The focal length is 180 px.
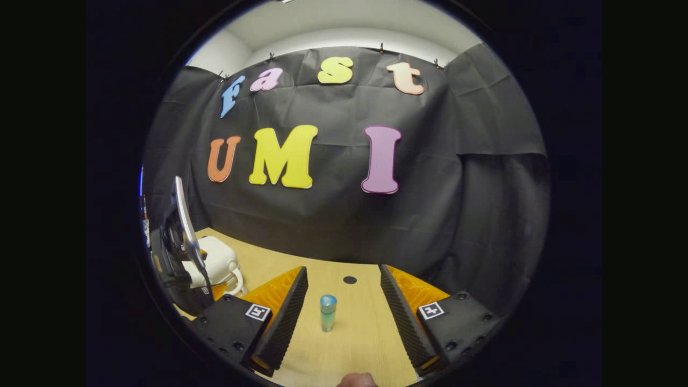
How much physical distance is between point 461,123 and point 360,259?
3.391 ft

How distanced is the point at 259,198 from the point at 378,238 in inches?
25.79

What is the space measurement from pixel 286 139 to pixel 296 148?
91mm

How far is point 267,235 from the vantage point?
35.57 inches

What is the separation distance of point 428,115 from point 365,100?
32.5 centimetres

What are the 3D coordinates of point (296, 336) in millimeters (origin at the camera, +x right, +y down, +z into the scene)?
(-124, 403, 356)

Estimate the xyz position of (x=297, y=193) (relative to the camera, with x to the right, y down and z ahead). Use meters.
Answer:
(-0.207, -0.088, 0.819)

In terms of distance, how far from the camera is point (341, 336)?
0.38 metres

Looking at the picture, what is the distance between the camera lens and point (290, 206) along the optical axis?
82.9 cm

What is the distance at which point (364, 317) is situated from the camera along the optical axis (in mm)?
470

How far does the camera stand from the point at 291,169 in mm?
803

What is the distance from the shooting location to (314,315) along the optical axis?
0.47 meters

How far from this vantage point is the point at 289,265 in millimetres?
773

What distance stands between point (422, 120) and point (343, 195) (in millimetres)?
582

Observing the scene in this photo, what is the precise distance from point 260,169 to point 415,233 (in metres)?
0.87

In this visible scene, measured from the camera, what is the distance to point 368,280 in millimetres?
710

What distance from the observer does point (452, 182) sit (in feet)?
2.55

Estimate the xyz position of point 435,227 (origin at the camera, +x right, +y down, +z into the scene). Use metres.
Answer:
(0.479, 0.104, 0.806)
